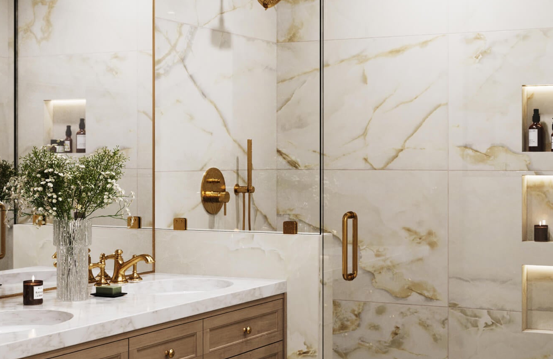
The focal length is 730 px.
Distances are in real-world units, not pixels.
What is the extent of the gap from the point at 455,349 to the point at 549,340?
0.38 metres

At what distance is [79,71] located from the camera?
2.76m

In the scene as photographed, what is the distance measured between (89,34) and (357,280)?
151cm

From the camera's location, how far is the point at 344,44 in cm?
336

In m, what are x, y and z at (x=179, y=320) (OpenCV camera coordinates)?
(-0.31, 0.45, 2.35)

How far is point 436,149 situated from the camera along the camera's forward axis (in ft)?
10.5

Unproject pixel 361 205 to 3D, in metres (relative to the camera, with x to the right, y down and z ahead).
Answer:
(0.37, 0.11, 3.22)

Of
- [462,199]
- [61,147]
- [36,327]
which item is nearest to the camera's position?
[36,327]

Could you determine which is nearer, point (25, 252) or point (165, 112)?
point (25, 252)

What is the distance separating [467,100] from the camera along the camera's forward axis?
124 inches

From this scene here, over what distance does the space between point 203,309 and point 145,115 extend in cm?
99

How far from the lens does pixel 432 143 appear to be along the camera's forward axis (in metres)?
3.20

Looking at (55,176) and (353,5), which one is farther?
(353,5)

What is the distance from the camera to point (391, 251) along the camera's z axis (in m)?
3.19

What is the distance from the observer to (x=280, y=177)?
311cm

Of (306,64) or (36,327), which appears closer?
(36,327)

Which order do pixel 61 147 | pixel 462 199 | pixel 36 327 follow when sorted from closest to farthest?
pixel 36 327 < pixel 61 147 < pixel 462 199

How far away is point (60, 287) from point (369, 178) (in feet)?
4.70

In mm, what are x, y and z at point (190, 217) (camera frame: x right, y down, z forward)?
(-367, 161, 3147)

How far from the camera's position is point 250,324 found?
8.91ft

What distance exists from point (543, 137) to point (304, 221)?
41.8 inches

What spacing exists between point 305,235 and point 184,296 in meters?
0.58

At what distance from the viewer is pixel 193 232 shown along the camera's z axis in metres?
3.10
